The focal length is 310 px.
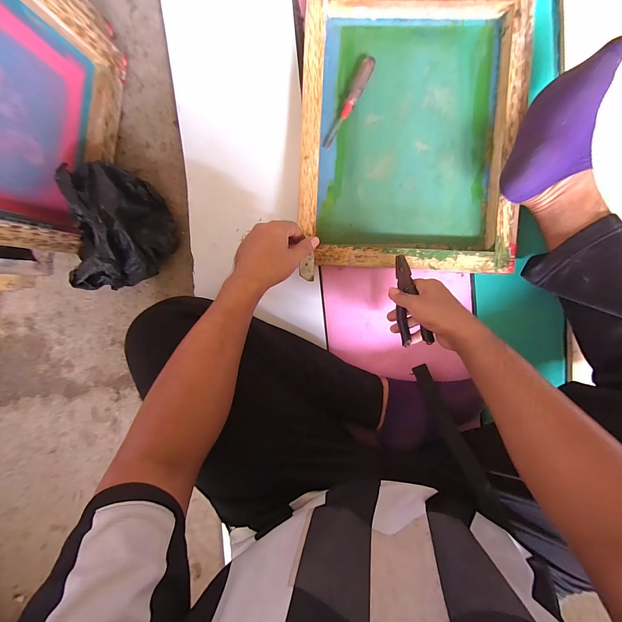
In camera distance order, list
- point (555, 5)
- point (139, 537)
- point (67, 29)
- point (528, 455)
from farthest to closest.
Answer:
point (555, 5) > point (67, 29) > point (528, 455) > point (139, 537)

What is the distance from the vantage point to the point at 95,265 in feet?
1.504

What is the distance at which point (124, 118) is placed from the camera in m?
0.549

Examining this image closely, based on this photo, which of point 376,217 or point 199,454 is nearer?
point 199,454

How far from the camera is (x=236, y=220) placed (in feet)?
1.859

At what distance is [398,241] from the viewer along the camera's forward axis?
567 mm

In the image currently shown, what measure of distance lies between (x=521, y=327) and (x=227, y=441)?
559mm

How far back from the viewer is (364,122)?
0.546m

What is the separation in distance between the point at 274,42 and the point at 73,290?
606 millimetres

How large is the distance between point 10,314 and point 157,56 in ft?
1.851

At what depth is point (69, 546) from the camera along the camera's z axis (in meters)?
0.246

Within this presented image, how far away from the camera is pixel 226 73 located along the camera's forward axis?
1.783 feet

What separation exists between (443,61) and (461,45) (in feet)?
0.125

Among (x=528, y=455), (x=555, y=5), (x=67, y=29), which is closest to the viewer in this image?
(x=528, y=455)

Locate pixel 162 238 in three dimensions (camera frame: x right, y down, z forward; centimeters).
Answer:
(-27.0, -13.2, 54.3)

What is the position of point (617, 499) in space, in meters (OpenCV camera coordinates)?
(0.261, 0.161, 0.276)

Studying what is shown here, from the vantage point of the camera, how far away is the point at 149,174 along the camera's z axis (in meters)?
0.568

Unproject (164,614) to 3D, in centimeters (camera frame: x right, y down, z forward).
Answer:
(-10.8, 22.4, 22.6)

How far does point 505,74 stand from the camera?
0.516 metres

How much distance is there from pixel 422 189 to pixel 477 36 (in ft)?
0.868

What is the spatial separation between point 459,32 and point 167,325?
686 millimetres

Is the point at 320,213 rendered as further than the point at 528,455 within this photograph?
Yes

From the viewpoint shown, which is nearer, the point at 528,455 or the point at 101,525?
the point at 101,525
